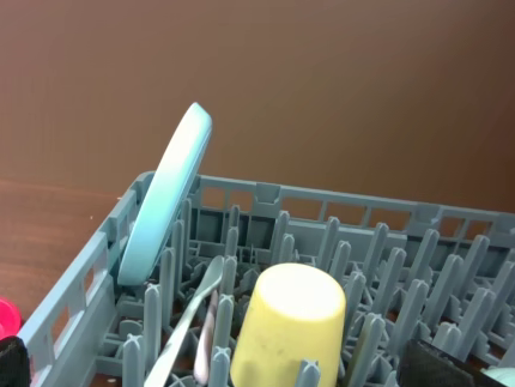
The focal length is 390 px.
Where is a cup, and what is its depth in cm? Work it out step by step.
Location: (291, 333)
Edges: (242, 325), (340, 347)
Apparent size = √((340 − 242)² + (347 − 325)²) = 100 px
True size ≈ 6.2 cm
Distance from the camera = focal length × true size ÷ apparent size = 390 × 6.2 ÷ 100 = 24.2 cm
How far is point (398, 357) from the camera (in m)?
0.335
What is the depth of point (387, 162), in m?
0.569
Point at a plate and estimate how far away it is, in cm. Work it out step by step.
Location: (182, 157)
Edges: (125, 284), (204, 110)
Apparent size = √((204 − 125)² + (284 − 110)²) = 191 px
True size ≈ 15.1 cm
Distance from the camera = focal length × true size ÷ apparent size = 390 × 15.1 ÷ 191 = 30.8 cm
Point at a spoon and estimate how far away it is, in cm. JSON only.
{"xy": [155, 382], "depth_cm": 26.8}
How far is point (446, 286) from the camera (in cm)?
38.6
